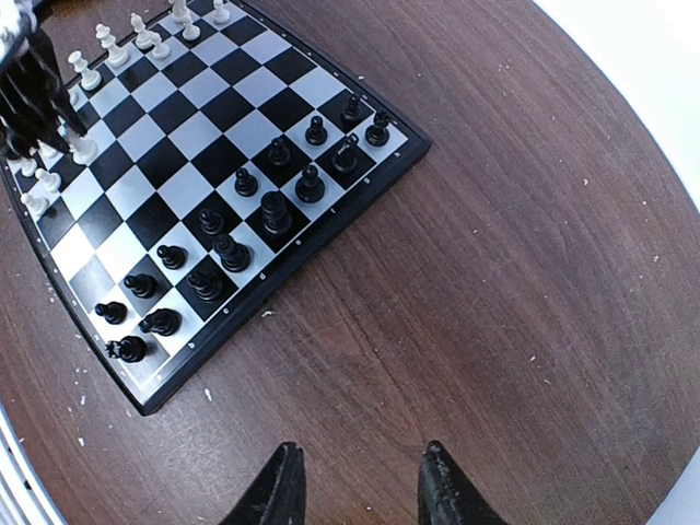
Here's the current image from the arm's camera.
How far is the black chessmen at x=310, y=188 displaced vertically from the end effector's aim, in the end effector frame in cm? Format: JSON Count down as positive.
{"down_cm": -3.5}
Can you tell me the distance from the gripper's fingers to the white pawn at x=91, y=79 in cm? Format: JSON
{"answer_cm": 34.5}
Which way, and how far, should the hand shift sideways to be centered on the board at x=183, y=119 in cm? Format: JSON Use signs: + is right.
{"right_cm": -13.2}
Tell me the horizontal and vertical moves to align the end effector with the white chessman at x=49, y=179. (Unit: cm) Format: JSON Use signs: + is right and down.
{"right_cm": -23.8, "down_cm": -5.8}
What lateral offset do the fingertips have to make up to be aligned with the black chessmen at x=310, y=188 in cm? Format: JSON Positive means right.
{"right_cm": -3.1}
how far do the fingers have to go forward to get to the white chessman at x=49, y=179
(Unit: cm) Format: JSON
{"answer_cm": 15.8}
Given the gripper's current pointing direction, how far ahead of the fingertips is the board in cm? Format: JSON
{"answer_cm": 20.5}
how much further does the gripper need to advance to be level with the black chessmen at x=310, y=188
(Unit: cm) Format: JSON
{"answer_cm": 16.8}
